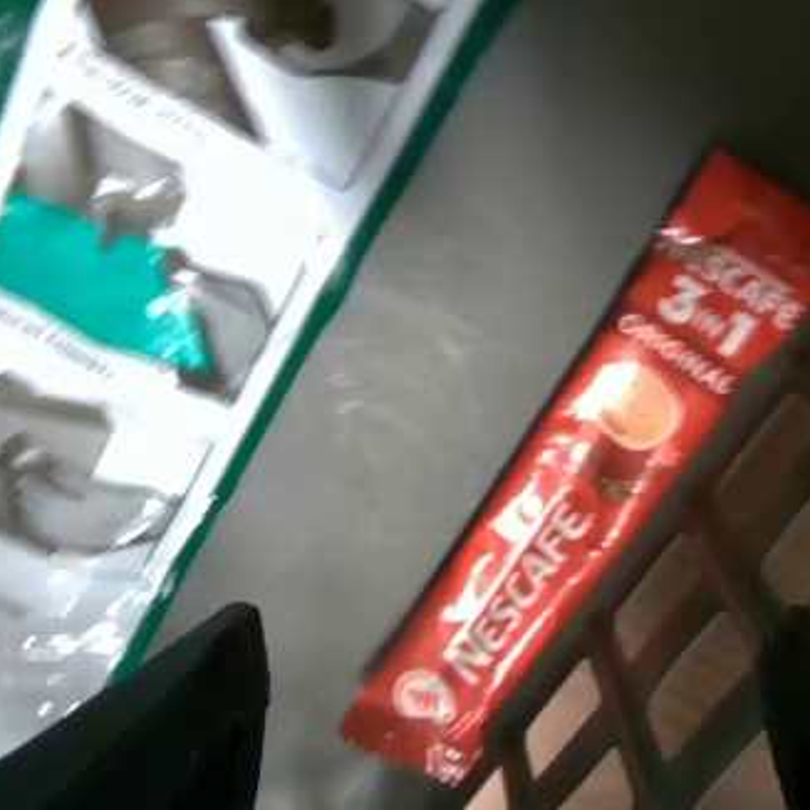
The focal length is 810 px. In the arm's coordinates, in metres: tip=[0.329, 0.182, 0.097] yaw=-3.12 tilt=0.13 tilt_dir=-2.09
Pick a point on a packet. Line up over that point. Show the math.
Packet: at (434, 687)
Spot straight below the gripper: (480, 403)
Offset right in the picture ~ -0.010 m
Offset up in the picture ~ -0.066 m
Picture right, in the arm's axes = (cos(yaw), sin(yaw)) = (cos(-3.12), sin(-3.12)) = (-1.000, -0.022)
Picture up, in the arm's axes = (-sin(yaw), cos(yaw)) = (0.022, -1.000)
Move = offset right * picture right + offset up * picture up = -0.010 * (-1.000, -0.022) + (-0.066) * (0.022, -1.000) = (0.009, 0.066) m
Goal = tip + move = (0.329, 0.182) + (0.009, 0.066) = (0.338, 0.248) m
Distance to move = sqrt(0.009**2 + 0.066**2) = 0.067 m
Already lined up (within 0.02 m)? 0.067 >= 0.02, so no
